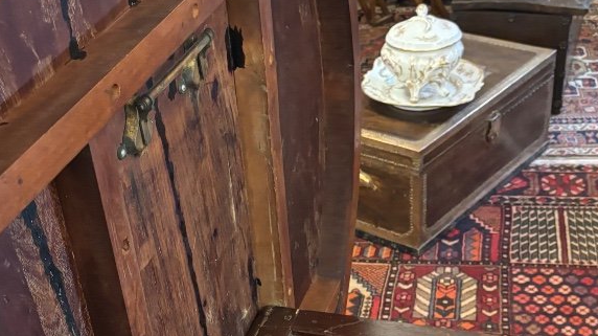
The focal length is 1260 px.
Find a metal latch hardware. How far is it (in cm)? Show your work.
Position in the image: (147, 98)
Opposite edges: (117, 155), (212, 32)
Span in pixels = √((212 - 117)² + (155 - 32)²) = 155 px
True span ≈ 20.5 cm
Depth = focal length · true span / span in pixels = 1260 · 20.5 / 155 = 166.6 cm
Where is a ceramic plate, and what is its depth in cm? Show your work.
Position in the image: (429, 94)
Opposite edges: (362, 88), (481, 87)
Span in pixels = √((481 - 362)² + (88 - 87)²) = 119 px
True span ≈ 32.1 cm
Depth = focal length · true span / span in pixels = 1260 · 32.1 / 119 = 339.9 cm
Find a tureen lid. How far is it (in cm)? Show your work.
Position in the image: (423, 31)
Opposite edges: (385, 38), (461, 29)
Span in pixels = √((461 - 385)² + (38 - 29)²) = 77 px
True span ≈ 20.4 cm
Depth = focal length · true span / span in pixels = 1260 · 20.4 / 77 = 333.8 cm
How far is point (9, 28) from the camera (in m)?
1.48
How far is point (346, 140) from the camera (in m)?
2.22
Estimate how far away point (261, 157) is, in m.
1.96
